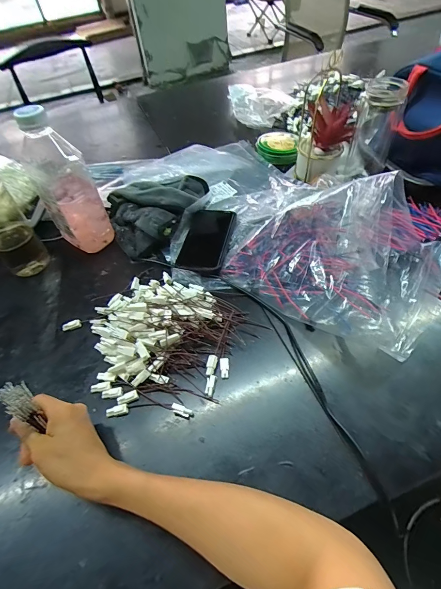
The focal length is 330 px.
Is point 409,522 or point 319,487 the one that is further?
point 409,522

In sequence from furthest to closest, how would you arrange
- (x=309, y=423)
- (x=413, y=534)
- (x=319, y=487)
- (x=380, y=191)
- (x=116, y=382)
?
(x=413, y=534)
(x=380, y=191)
(x=116, y=382)
(x=309, y=423)
(x=319, y=487)

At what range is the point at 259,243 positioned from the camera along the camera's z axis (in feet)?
1.641

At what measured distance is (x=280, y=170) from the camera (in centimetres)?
70.4

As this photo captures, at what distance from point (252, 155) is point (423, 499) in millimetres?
1057

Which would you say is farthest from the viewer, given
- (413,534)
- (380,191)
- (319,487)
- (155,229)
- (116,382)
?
(413,534)

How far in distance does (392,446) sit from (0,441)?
1.464ft

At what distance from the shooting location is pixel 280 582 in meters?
0.250

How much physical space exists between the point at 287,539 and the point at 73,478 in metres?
0.198

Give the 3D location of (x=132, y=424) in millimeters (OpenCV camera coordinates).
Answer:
(-106, 156, 394)

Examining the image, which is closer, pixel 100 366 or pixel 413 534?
pixel 100 366

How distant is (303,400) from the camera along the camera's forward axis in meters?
0.391

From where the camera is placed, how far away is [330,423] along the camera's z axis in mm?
371

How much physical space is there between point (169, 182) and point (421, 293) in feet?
1.666

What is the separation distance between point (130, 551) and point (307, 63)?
1.373 m

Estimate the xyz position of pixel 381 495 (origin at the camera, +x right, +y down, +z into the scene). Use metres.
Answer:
(0.158, 0.197, 0.321)

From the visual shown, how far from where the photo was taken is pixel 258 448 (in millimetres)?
362

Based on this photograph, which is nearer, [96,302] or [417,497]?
[96,302]

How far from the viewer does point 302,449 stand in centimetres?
35.6

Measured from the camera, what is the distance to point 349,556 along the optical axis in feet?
0.793

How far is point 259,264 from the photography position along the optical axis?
19.46 inches

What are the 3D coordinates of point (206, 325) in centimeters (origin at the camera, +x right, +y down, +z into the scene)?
(-1.9, 4.2, 44.4)

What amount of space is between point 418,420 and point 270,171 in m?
0.537
